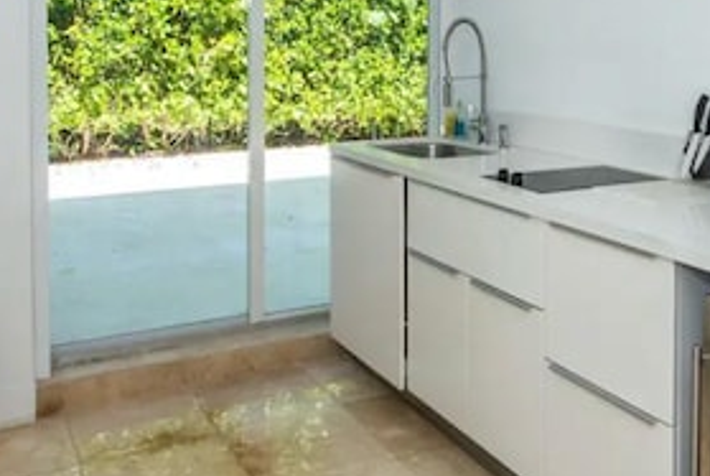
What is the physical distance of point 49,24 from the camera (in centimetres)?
381

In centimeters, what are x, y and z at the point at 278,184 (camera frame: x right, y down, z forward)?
(-32, -22, 432)

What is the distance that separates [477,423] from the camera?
2999 mm

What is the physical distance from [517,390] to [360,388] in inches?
50.0

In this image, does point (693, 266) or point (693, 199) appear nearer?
point (693, 266)

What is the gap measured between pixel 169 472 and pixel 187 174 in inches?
54.0

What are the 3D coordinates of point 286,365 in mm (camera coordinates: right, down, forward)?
(-284, 541, 4222)

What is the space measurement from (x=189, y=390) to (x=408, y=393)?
0.98m

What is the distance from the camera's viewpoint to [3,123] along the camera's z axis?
3.59 metres

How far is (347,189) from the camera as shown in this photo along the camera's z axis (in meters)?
3.88

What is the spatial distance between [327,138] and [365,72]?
1.09 ft

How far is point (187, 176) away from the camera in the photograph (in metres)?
4.16

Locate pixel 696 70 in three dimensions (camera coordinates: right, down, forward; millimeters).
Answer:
(1028, -506, 2940)

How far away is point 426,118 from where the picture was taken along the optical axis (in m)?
4.51

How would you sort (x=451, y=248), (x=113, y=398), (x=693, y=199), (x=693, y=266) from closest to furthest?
1. (x=693, y=266)
2. (x=693, y=199)
3. (x=451, y=248)
4. (x=113, y=398)

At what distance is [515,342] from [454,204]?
1.75 feet

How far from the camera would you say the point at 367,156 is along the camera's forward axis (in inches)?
145

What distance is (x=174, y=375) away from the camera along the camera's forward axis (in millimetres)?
4024

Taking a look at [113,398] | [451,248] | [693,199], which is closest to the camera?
[693,199]

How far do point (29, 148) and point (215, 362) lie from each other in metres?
1.09

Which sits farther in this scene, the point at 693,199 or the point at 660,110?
the point at 660,110

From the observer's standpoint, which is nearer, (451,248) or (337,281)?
(451,248)

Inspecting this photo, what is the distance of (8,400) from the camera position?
3676 mm
